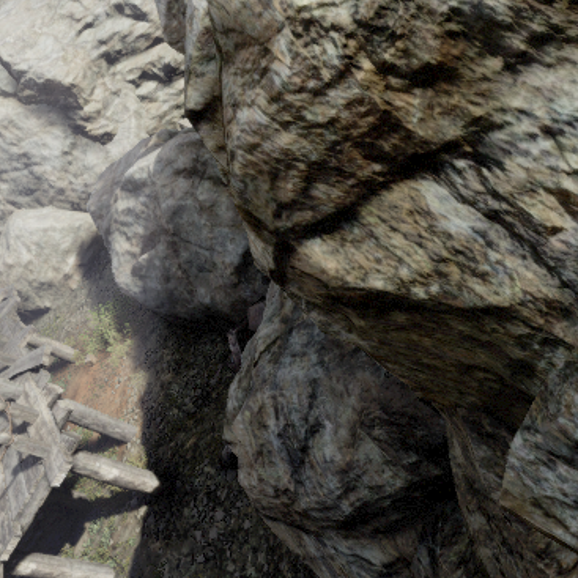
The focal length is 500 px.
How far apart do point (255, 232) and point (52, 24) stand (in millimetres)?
18426

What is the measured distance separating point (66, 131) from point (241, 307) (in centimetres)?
1055

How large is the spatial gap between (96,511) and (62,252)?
30.7ft

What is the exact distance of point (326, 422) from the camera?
4.85m

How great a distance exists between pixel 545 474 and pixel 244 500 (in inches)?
323

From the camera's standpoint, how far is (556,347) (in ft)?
3.99

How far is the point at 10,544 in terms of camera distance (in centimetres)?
818

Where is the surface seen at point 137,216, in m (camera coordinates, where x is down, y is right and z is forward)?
(-1.49, -3.31, 12.06)

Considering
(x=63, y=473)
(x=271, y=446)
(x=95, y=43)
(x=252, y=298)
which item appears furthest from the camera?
(x=95, y=43)

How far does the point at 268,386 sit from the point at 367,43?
4.57 metres

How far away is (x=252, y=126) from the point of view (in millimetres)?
1542

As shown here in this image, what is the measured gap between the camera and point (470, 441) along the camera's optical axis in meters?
2.32

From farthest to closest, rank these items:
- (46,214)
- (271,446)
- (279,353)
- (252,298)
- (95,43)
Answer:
(46,214), (95,43), (252,298), (279,353), (271,446)

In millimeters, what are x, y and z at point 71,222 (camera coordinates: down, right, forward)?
(-1953, -6949, 17705)

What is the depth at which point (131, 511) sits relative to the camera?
1055 centimetres

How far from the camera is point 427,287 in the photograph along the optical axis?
1.41 m

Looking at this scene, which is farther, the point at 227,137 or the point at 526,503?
the point at 227,137

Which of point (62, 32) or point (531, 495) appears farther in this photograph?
point (62, 32)

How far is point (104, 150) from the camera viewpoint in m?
17.4

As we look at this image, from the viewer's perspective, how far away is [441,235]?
4.41ft

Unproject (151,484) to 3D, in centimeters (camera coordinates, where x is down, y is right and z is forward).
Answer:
(384, -264, 962)

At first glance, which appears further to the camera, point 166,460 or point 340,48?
point 166,460

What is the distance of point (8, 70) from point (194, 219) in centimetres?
1025
